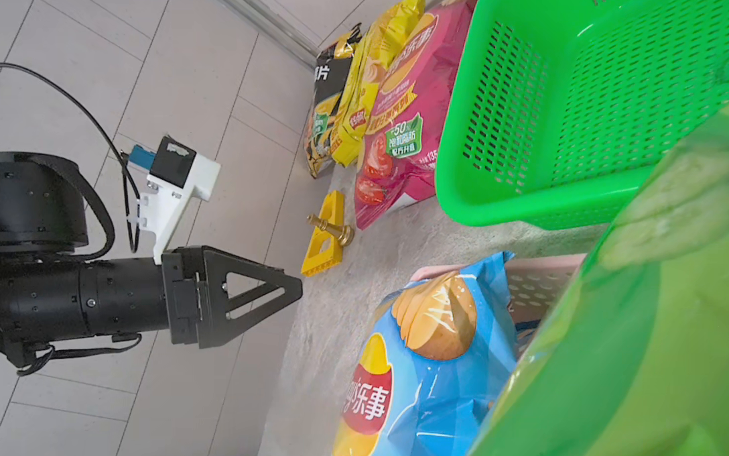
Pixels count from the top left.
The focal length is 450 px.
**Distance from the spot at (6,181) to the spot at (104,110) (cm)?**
~44.0 cm

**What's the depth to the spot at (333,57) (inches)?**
~34.4 in

